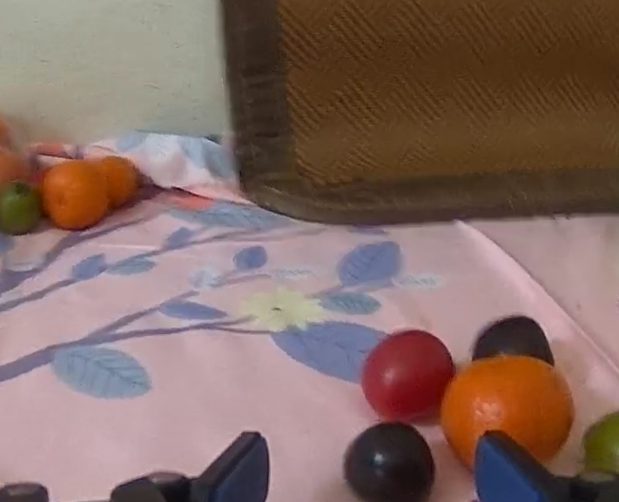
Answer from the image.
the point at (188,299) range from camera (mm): 270
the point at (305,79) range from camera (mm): 398
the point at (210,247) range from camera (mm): 316
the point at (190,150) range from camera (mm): 383
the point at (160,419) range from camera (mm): 201
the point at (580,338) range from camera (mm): 235
